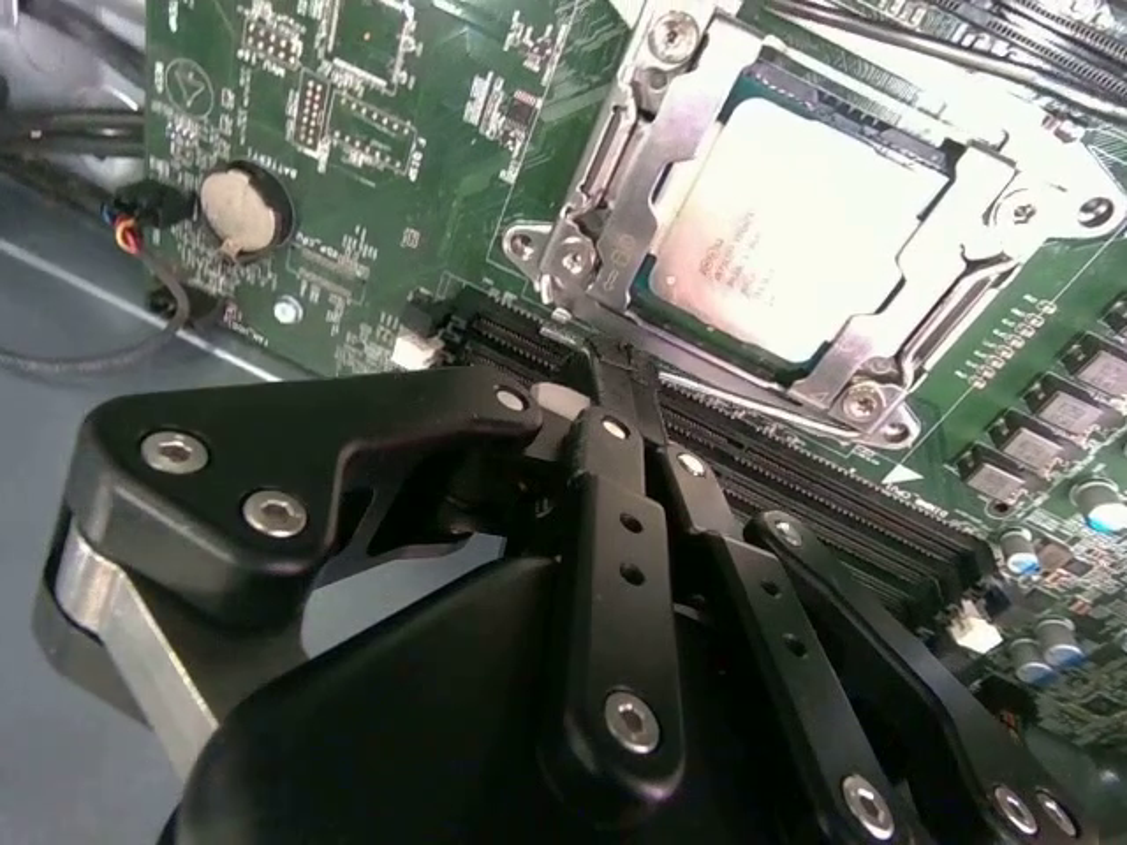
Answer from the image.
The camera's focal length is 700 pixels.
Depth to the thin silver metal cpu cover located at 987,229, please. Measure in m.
0.126

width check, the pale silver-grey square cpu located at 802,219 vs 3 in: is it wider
No

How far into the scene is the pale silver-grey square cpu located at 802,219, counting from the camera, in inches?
5.1

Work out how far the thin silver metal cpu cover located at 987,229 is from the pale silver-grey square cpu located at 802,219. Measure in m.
0.033

